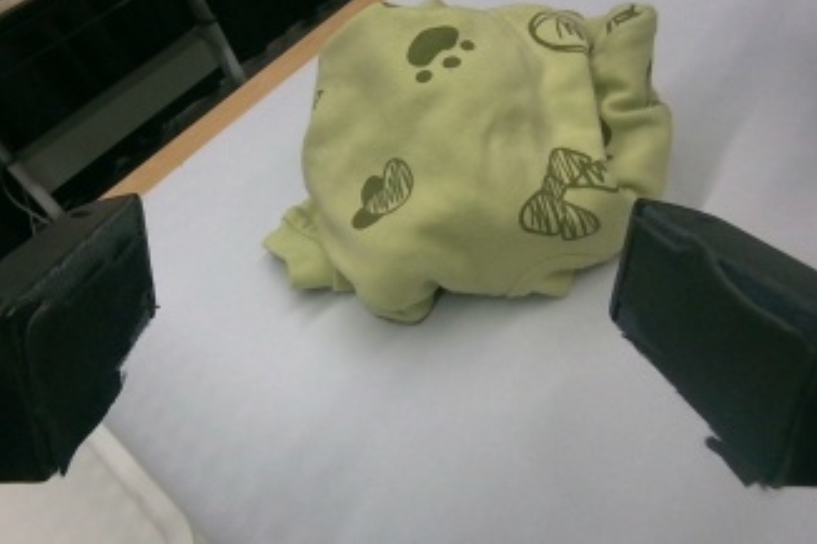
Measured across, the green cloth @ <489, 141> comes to 157 mm.
